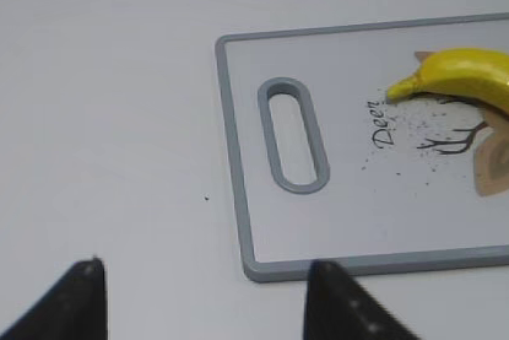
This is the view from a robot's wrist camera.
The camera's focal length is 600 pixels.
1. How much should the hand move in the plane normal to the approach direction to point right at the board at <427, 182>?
right by 14.9 centimetres, down by 8.8 centimetres
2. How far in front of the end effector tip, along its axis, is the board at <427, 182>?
approximately 26.3 centimetres
